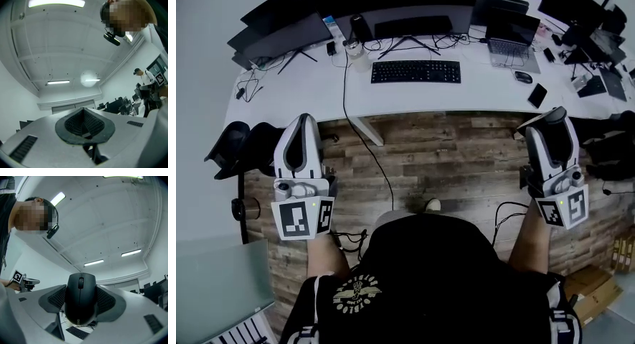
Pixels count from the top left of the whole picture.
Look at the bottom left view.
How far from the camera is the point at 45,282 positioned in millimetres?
1699

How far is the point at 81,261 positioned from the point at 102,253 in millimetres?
1531

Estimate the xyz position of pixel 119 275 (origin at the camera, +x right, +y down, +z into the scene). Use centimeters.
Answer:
(247.8, 104.9, 298.3)

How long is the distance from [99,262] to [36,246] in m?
3.42

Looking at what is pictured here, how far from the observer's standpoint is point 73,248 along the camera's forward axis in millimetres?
2845

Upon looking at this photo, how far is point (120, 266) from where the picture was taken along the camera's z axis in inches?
127.08

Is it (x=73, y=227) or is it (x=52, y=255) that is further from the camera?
(x=52, y=255)

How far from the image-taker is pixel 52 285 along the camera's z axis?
1950 millimetres

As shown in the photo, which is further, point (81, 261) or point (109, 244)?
point (81, 261)

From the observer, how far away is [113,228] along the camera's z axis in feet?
5.56

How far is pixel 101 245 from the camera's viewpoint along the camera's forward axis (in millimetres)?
2590

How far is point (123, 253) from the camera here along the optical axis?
2.12 meters

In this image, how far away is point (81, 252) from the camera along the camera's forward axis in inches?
121.61

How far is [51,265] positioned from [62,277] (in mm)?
957

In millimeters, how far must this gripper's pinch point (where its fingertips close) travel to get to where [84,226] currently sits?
2305

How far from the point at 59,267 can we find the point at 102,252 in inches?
109.42

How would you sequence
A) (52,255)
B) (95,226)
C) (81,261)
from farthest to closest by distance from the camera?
(81,261), (52,255), (95,226)

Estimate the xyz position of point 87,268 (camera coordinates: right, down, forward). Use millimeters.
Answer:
(352, 805, 4542)

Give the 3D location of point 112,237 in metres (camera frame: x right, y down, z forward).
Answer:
(1.383, -1.099, 2.156)

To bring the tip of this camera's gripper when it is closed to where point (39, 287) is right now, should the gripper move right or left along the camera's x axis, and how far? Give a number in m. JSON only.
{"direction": "left", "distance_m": 1.773}

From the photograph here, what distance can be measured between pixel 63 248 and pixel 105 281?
3526 millimetres

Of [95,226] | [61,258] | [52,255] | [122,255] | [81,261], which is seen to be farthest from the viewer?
[81,261]

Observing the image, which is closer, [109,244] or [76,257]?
[109,244]

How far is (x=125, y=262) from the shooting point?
311.3cm

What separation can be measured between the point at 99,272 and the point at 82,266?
1.57 meters

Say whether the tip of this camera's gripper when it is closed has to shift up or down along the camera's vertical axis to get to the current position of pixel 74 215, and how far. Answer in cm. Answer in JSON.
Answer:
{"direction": "up", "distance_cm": 179.0}

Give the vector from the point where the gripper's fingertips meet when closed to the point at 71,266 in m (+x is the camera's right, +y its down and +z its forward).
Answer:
(-0.994, 0.447, 3.657)
